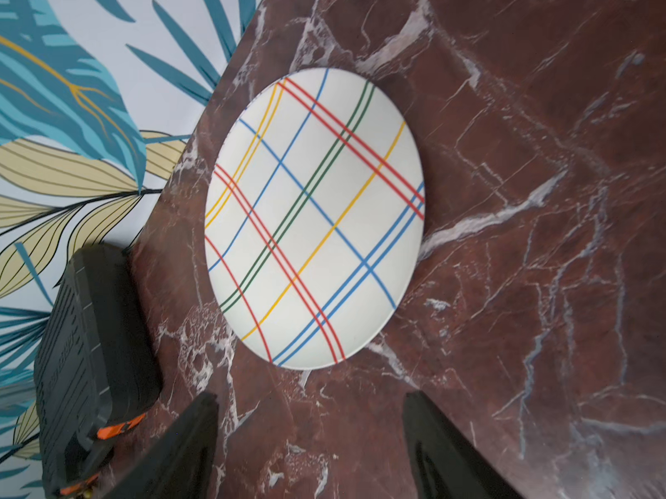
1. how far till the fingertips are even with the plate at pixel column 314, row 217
182 millimeters forward.
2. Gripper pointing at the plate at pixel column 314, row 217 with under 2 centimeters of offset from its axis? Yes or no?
yes
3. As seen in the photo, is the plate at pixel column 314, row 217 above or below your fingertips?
Above.
